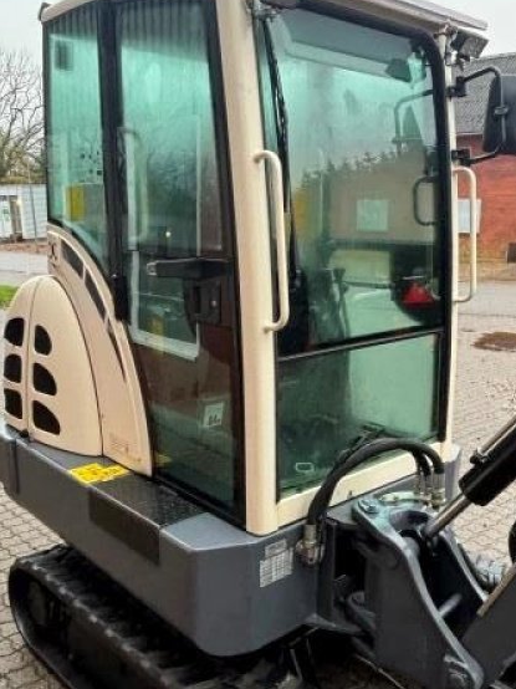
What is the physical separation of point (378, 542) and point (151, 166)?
1.37m

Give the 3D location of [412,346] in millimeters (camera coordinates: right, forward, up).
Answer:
(552, 2585, -8)

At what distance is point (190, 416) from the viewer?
7.81ft

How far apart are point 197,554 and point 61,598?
1.08 metres

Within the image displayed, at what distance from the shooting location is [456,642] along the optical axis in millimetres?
2036

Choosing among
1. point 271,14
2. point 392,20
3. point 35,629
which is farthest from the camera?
point 35,629

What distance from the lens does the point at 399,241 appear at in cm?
249

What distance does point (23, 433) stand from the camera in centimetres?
304

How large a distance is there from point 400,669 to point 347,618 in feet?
0.78

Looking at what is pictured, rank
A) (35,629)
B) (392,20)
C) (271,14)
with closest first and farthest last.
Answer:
(271,14)
(392,20)
(35,629)

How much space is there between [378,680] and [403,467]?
101 centimetres

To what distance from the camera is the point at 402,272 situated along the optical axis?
252 cm

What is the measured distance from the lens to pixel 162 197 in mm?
2316

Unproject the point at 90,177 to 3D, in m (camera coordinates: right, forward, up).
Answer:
(-0.59, 2.61, 0.58)

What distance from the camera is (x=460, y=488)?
2.08 m

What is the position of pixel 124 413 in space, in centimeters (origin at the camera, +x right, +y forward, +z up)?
(-48, 260, -25)

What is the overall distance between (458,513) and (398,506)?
0.23 metres

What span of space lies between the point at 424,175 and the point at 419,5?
0.51 meters

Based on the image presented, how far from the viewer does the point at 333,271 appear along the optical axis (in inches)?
89.7

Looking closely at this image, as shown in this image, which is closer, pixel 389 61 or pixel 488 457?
pixel 488 457

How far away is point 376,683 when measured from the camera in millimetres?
2914

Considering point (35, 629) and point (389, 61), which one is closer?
point (389, 61)

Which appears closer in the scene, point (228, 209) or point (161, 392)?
point (228, 209)
